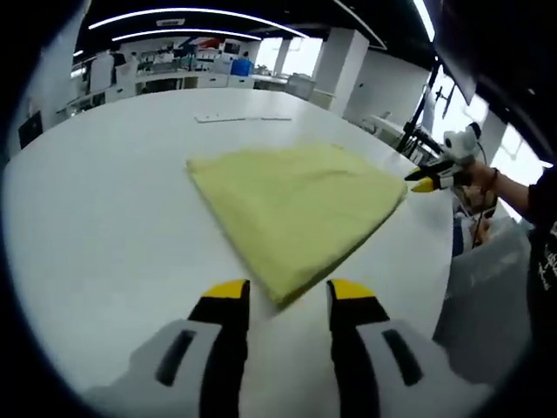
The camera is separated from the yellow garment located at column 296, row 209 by 0.222 m.
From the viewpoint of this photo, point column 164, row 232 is 0.152 m away.
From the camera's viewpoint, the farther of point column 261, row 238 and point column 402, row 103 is point column 402, row 103.
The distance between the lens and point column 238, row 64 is 2.034 m.
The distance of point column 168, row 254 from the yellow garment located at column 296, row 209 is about 0.151 m.
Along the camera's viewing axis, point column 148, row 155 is 0.235 m out.
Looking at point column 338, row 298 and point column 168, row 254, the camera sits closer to point column 338, row 298.
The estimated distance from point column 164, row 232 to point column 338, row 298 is 0.164 m.
